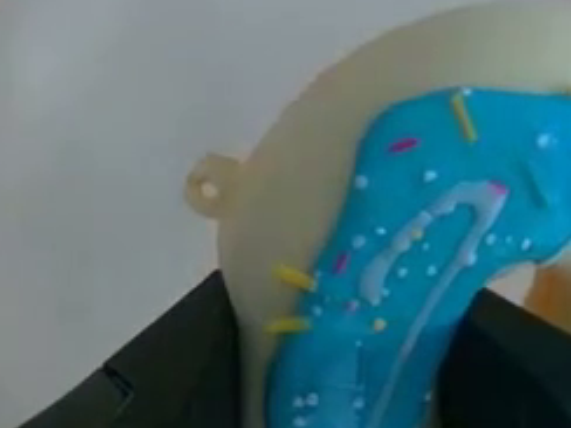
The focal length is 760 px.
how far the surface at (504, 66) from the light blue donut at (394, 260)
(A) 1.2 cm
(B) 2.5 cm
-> B
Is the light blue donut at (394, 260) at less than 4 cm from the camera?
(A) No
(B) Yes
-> A
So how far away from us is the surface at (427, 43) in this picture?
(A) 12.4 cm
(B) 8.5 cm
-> B
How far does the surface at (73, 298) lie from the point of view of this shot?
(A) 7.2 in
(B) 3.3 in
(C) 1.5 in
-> A
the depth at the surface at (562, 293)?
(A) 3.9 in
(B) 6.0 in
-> A
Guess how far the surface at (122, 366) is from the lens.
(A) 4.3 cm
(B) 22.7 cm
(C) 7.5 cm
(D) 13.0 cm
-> C
